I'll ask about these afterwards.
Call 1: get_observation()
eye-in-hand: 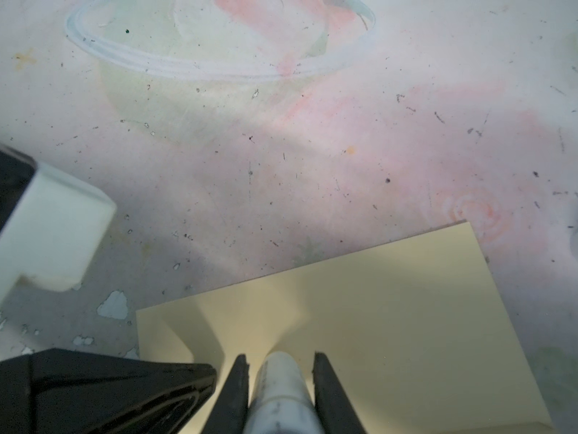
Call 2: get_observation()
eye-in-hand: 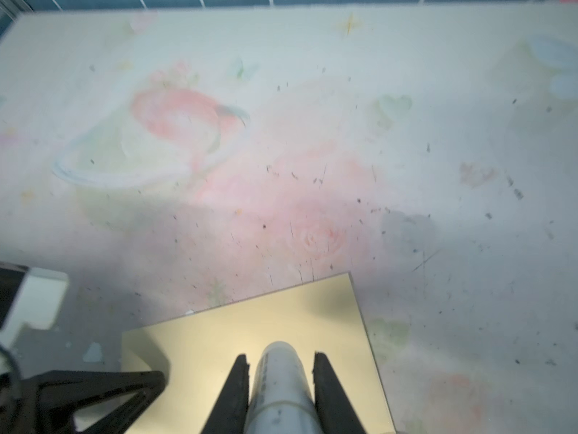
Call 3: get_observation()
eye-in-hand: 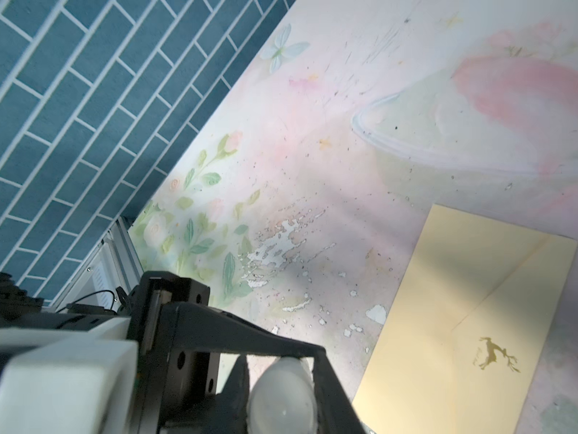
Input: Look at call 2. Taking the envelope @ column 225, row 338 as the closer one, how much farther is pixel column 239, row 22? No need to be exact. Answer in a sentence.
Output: Subtracting the depth of the envelope @ column 225, row 338 from that of pixel column 239, row 22 gives 16 cm.
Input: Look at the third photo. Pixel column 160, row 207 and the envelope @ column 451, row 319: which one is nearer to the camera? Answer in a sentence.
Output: The nearer to the camera, of pixel column 160, row 207 and the envelope @ column 451, row 319, is the envelope @ column 451, row 319.
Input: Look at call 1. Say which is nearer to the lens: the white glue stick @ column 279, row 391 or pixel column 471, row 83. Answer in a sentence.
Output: Checking the white glue stick @ column 279, row 391 against pixel column 471, row 83, the one with less depth is the white glue stick @ column 279, row 391.
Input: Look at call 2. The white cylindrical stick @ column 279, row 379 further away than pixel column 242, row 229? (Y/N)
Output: N.
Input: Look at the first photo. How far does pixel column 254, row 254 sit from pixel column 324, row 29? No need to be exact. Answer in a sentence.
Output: The real-world distance between pixel column 324, row 29 and pixel column 254, row 254 is approximately 18 cm.
